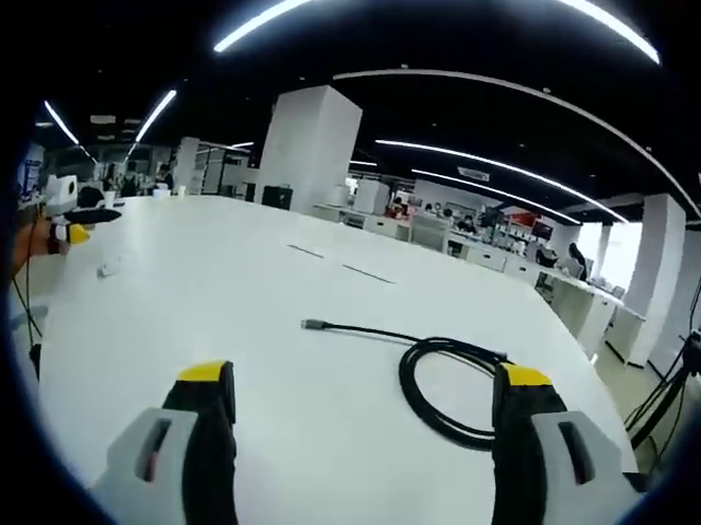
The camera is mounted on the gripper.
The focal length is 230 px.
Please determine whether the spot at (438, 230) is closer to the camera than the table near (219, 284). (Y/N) N
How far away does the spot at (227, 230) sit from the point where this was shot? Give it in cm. 61.4 cm from the camera.
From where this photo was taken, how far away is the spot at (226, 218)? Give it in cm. Roughly 80.2 cm.
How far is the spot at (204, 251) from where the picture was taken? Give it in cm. I'd say 40.6 cm.
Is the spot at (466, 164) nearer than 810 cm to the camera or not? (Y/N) Y
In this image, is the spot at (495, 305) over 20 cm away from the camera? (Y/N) Y
